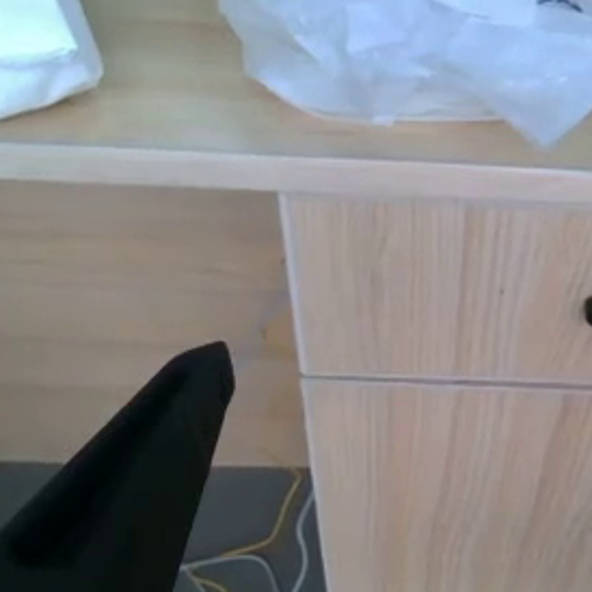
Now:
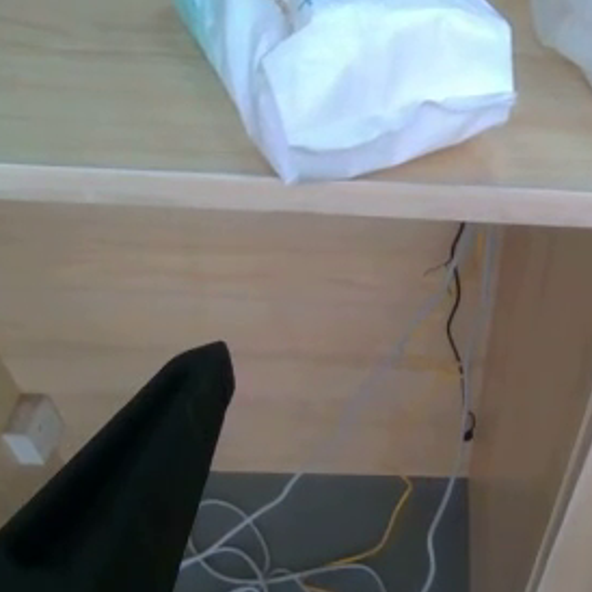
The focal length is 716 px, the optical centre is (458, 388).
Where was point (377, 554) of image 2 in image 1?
[269, 544]
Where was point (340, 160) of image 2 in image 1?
out of view
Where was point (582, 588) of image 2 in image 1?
[367, 567]
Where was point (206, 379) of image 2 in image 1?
on the gripper
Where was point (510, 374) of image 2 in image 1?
hidden
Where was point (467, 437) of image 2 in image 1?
hidden
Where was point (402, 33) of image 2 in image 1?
out of view
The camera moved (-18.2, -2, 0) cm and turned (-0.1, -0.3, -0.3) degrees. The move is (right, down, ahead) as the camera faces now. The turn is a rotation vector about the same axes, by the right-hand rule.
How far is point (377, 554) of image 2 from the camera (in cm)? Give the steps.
In image 1: (269, 544)
Lens distortion: small
Without the rotation = (269, 544) rotated by (0.1, 0.3, 0.3) degrees = (272, 541)
Shift in x = 272 − 377 = -105 px
Pixels from centre = 272 − 458 = -186 px
Depth = (focal length × move right − pixels from centre × move ahead) ÷ shift = (716 × (-18.2) − (-186) × 0) ÷ (-105) = (-13031.2 − 0) ÷ (-105) = -13031.2 ÷ (-105) = 124.1 cm
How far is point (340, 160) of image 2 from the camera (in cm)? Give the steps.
In image 1: out of view, so can't triangulate
Depth ≈ 29.2 cm
